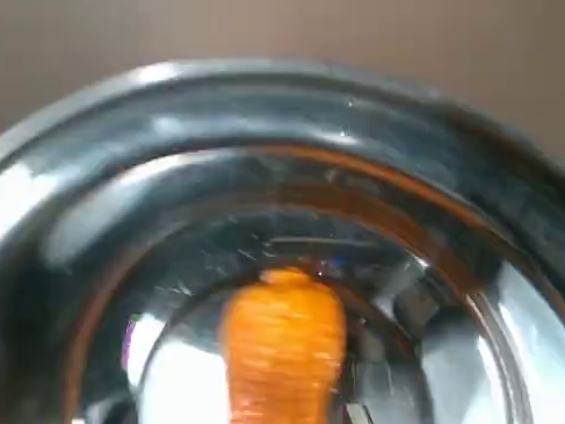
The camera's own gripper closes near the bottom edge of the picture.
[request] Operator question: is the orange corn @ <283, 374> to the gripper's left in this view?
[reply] No.
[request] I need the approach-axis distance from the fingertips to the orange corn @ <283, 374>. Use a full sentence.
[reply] The axial distance from the jaws to the orange corn @ <283, 374> is 1.2 cm.
